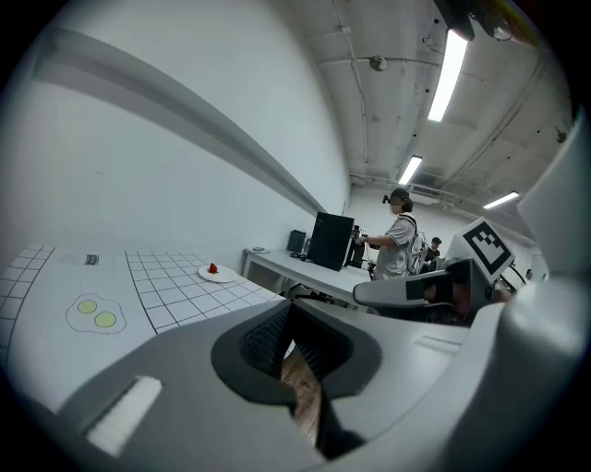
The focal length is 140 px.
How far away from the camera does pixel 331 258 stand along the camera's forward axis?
1153mm

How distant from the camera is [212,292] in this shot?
36.6 centimetres

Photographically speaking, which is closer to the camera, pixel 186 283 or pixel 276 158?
pixel 186 283

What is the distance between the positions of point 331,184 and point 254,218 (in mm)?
1658

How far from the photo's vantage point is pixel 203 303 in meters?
0.30

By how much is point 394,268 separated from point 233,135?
1638mm

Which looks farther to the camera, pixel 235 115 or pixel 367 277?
pixel 367 277

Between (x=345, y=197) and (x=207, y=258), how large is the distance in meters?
3.81

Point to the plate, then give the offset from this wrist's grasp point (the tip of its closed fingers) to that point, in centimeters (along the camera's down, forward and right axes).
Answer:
(225,275), offset (11.1, 40.2, -28.3)

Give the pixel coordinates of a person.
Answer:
(398, 244)

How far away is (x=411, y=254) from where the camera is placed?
1.09 meters

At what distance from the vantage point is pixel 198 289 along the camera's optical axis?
0.35 meters

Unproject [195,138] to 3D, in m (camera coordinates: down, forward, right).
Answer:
(-0.501, 0.553, -0.520)

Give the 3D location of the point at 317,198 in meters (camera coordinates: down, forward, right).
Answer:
(-0.467, 1.786, 0.296)

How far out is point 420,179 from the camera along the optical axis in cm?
299.3

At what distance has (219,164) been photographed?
726mm

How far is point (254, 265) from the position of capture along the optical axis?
1193 millimetres

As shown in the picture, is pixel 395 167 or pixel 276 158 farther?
pixel 395 167

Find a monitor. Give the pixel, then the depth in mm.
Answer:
[331,241], 1171 mm

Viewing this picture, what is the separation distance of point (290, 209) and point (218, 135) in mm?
1036
